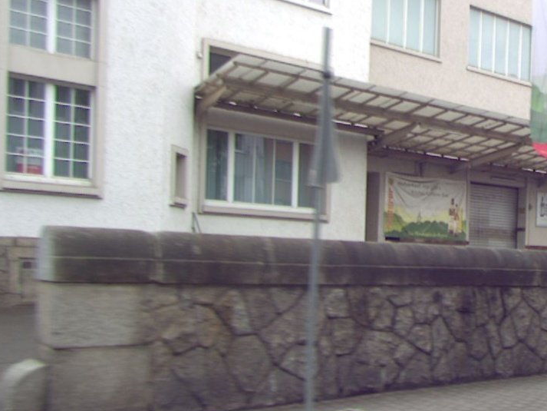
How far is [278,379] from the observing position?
24.4 ft

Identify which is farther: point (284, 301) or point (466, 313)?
point (466, 313)

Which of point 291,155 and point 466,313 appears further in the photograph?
point 291,155

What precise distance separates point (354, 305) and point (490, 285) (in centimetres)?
202

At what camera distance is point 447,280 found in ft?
28.0

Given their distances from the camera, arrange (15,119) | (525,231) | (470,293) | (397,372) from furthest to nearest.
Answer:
(525,231) → (15,119) → (470,293) → (397,372)

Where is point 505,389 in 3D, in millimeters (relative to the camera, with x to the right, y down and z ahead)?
(2547, 1945, 8005)

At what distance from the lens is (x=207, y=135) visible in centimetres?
2000

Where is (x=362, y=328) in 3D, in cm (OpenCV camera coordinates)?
(93, 123, 792)

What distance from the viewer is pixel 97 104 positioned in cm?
1617

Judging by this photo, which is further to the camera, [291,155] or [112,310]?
[291,155]

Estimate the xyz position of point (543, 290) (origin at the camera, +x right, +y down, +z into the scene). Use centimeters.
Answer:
(347, 103, 937)

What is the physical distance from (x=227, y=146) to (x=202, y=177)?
1167mm

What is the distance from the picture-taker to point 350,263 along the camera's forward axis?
790 centimetres

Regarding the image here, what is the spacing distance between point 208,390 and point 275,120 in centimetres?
1380

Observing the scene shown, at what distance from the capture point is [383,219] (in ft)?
78.2

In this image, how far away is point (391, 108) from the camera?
19964 mm

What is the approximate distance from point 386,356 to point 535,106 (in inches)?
213

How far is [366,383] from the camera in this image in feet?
25.9

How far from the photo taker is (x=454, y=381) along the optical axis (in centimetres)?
850

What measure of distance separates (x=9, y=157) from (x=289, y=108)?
6.93 meters

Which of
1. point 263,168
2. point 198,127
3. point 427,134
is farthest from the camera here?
point 427,134

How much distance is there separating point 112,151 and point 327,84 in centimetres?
1141
